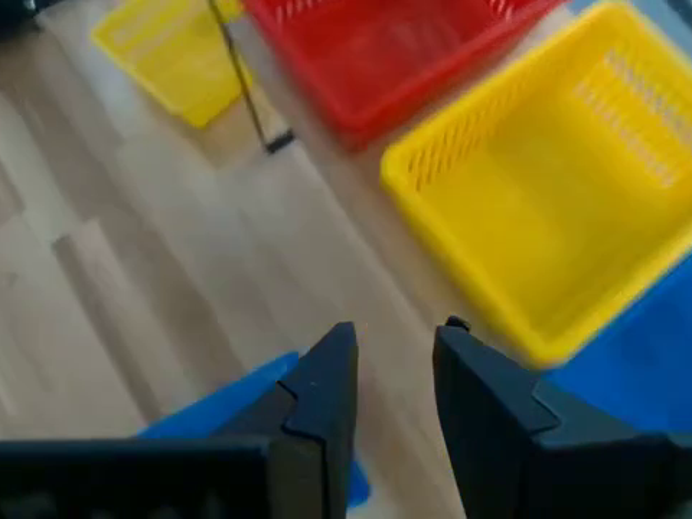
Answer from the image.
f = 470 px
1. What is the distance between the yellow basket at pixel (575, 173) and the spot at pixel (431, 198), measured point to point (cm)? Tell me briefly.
Straight-line distance, the yellow basket at pixel (575, 173) to the spot at pixel (431, 198): 8.4cm.
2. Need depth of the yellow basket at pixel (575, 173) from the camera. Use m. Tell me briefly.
In camera coordinates, the yellow basket at pixel (575, 173) has a depth of 0.262m.
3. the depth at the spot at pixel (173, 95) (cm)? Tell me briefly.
Seen from the camera, the spot at pixel (173, 95) lies at a depth of 44.4cm.
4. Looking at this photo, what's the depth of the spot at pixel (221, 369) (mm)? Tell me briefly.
The spot at pixel (221, 369) is at a depth of 384mm.
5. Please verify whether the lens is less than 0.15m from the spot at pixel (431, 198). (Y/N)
N
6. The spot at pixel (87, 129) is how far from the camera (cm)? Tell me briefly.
In camera coordinates, the spot at pixel (87, 129) has a depth of 43.3cm.
